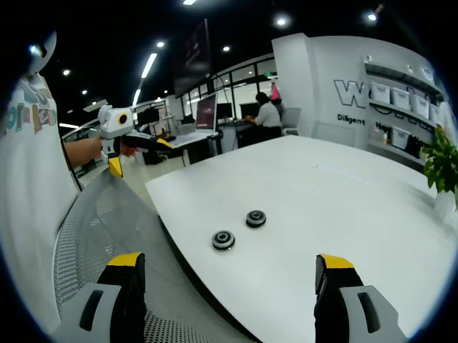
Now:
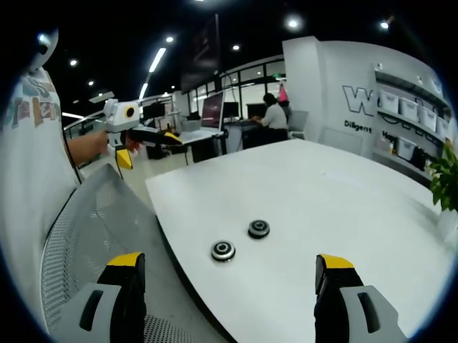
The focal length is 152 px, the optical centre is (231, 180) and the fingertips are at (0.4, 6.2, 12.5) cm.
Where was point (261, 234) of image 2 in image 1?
[258, 223]
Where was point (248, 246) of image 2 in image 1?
[247, 235]
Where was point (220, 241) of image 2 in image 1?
[220, 231]
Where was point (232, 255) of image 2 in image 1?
[232, 244]
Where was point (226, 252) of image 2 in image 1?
[226, 241]
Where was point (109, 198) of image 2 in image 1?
[111, 203]
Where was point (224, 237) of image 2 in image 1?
[223, 228]
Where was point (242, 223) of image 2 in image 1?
[240, 214]
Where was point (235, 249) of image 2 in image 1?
[234, 238]
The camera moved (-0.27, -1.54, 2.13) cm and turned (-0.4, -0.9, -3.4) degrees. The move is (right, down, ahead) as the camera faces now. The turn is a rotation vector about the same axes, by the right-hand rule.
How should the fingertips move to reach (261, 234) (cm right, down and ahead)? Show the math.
Same point in image 1: (258, 223)
Lens distortion: too large to triangulate
Depth by eye: about 27.7 cm
Right of the camera: about 5.9 cm
Down from the camera: about 10.5 cm
From the fingertips = (right, down, depth) - fingertips = (5.9, 10.5, 27.7) - (0.4, 6.2, 12.5) = (5.5, 4.3, 15.2) cm
Between the fingers? no
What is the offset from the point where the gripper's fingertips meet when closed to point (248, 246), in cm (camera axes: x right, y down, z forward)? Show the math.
Same point in image 1: (247, 235)
Lens distortion: too large to triangulate
Depth by eye: about 27.3 cm
Right of the camera: about 3.4 cm
Down from the camera: about 12.7 cm
From the fingertips = (right, down, depth) - fingertips = (3.4, 12.7, 27.3) - (0.4, 6.2, 12.5) = (3.0, 6.5, 14.8) cm
Between the fingers? no
